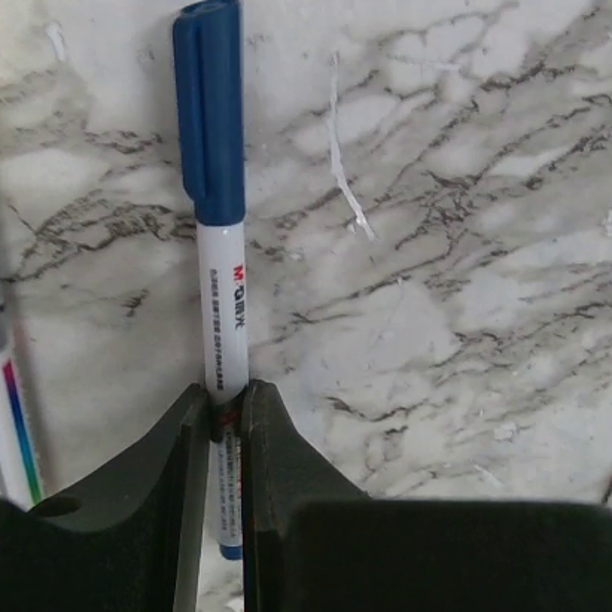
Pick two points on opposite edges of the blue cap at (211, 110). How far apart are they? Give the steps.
Physical size ≈ 1.2 cm
Opposite edges: (177, 111), (241, 110)
Size in the image = √((241 − 177)² + (111 − 110)²) = 64 px
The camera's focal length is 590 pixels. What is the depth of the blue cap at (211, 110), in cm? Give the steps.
Depth = focal length × physical size / size in the image = 590 × 1.2 / 64 = 11.1 cm
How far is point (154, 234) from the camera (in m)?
0.13
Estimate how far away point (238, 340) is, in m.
0.14
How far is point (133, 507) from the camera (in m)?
0.07
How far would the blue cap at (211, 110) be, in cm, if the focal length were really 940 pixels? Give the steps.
Depth = focal length × physical size / size in the image = 940 × 1.2 / 64 = 17.6 cm
